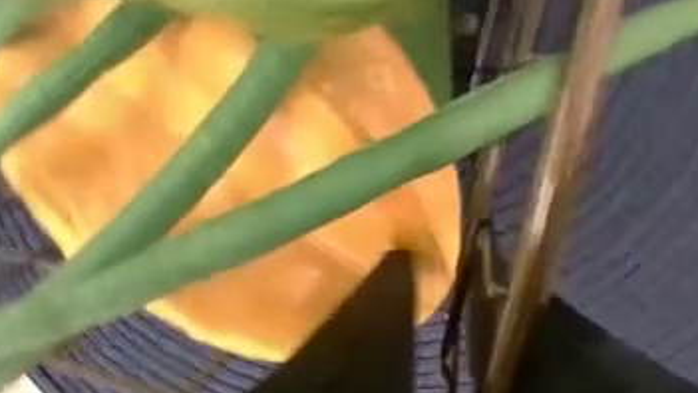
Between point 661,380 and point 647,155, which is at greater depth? point 647,155
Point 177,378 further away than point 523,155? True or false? true
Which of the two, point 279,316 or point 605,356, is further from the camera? point 279,316
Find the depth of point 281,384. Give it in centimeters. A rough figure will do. 6
